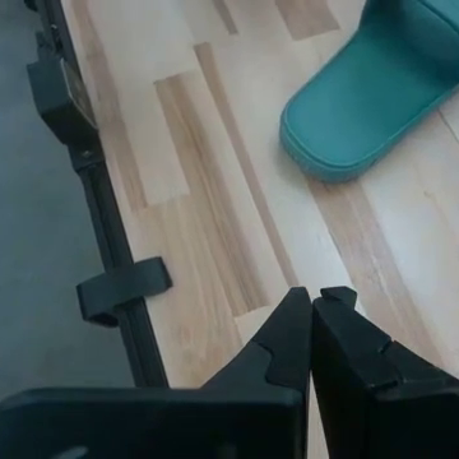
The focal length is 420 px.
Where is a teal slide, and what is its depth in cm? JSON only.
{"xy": [422, 45], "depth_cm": 32.7}
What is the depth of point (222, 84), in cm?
35.6
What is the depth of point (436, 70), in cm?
33.2
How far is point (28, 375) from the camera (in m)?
1.058
